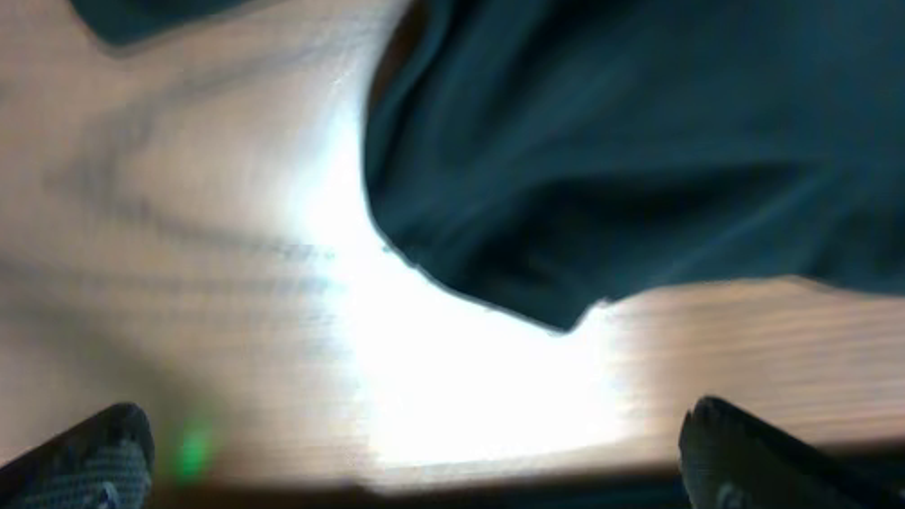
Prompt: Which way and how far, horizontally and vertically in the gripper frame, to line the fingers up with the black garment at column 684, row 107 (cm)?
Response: right by 8.0 and up by 2.7

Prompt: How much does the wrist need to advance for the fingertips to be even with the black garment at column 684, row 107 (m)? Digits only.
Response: 0.102

